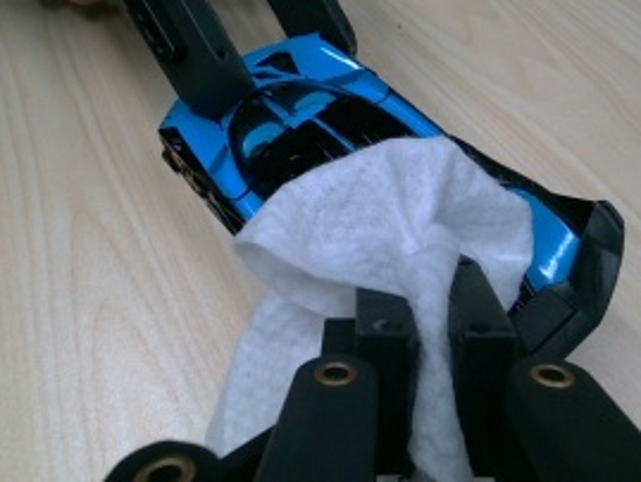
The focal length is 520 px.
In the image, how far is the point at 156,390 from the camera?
0.455 feet

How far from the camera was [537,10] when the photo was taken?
23.0 cm

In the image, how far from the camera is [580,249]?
9.8cm

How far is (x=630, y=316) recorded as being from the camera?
0.140 meters

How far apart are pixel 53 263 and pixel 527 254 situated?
0.139 metres

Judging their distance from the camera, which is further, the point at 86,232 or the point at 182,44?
the point at 86,232

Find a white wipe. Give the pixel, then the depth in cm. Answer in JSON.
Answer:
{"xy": [382, 239], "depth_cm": 9.3}

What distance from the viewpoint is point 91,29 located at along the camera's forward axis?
239 mm

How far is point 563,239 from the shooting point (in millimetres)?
101

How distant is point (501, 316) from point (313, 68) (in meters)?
0.127

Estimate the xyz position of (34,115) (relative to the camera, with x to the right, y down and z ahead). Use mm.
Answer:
(-108, -48, 207)

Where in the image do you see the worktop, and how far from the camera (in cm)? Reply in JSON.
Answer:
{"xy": [10, 263], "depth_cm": 16.6}

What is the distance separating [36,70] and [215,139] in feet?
0.360

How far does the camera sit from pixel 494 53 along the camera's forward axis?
0.213 metres

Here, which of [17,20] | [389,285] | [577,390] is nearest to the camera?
[577,390]

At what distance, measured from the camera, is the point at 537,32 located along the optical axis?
0.220m

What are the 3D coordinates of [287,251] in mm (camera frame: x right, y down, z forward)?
(-6, 2, 94)

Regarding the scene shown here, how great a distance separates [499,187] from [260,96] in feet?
0.318

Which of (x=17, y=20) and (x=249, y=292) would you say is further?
(x=17, y=20)
